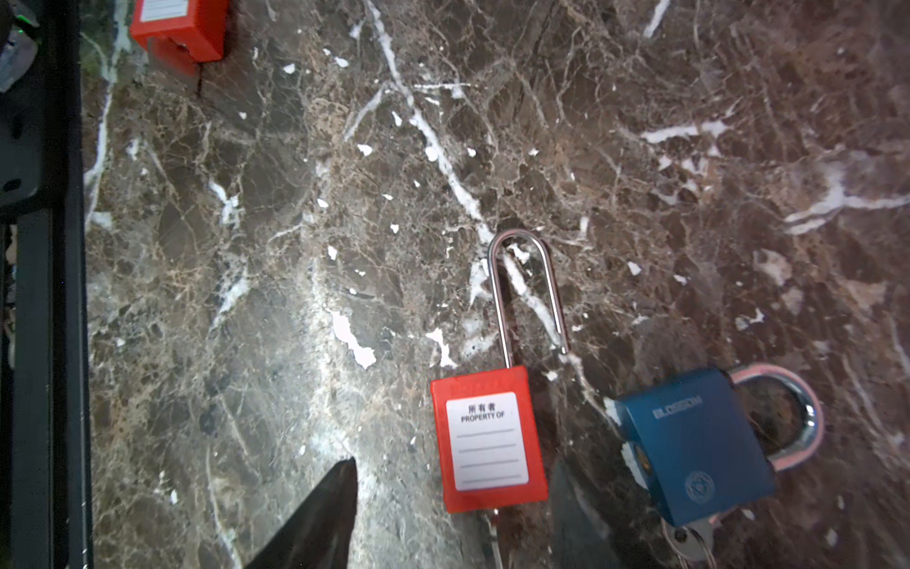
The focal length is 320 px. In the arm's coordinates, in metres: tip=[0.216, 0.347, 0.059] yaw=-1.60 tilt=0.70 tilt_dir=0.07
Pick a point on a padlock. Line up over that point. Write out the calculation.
Padlock: at (709, 471)
Spot straight below the gripper: (454, 450)
Error right in the image ≈ 0.092 m
Error up in the image ≈ -0.006 m
Image right, in the arm's axes = (cos(yaw), sin(yaw)) = (cos(-1.60), sin(-1.60)) = (-0.029, -1.000)
Image up, in the arm's axes = (-sin(yaw), cos(yaw)) = (1.000, -0.029)
Move = error right * image right + error up * image up = 0.092 * (-0.029, -1.000) + (-0.006) * (1.000, -0.029) = (-0.009, -0.092) m
New position = tip + move = (0.216, 0.347) + (-0.009, -0.092) = (0.207, 0.255) m
Length of the move = sqrt((-0.009)^2 + (-0.092)^2) = 0.092 m
Lined up already (within 0.02 m)? 0.092 >= 0.02, so no
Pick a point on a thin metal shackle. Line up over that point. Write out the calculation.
Thin metal shackle: at (507, 234)
Spot straight below the gripper: (454, 450)
Error right in the image ≈ 0.025 m
Error up in the image ≈ 0.087 m
Image right, in the arm's axes = (cos(yaw), sin(yaw)) = (cos(-1.60), sin(-1.60)) = (-0.029, -1.000)
Image up, in the arm's axes = (-sin(yaw), cos(yaw)) = (1.000, -0.029)
Move = error right * image right + error up * image up = 0.025 * (-0.029, -1.000) + 0.087 * (1.000, -0.029) = (0.086, -0.028) m
New position = tip + move = (0.216, 0.347) + (0.086, -0.028) = (0.302, 0.319) m
Length of the move = sqrt(0.086^2 + (-0.028)^2) = 0.090 m
Lined up already (within 0.02 m)? 0.090 >= 0.02, so no
